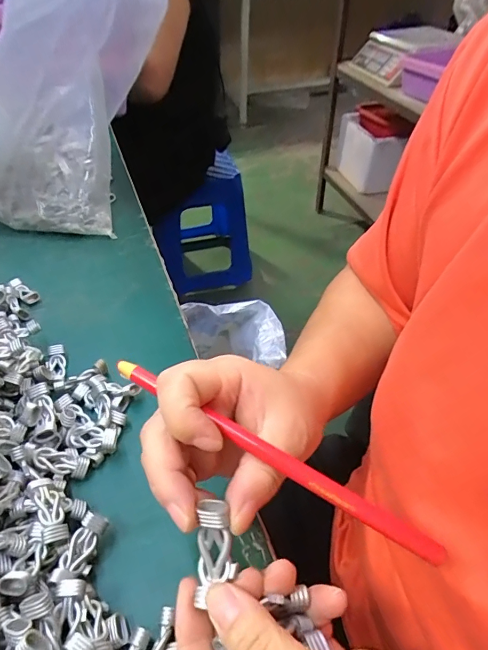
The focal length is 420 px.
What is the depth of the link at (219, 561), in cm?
18.1
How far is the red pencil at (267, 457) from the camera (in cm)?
19.3
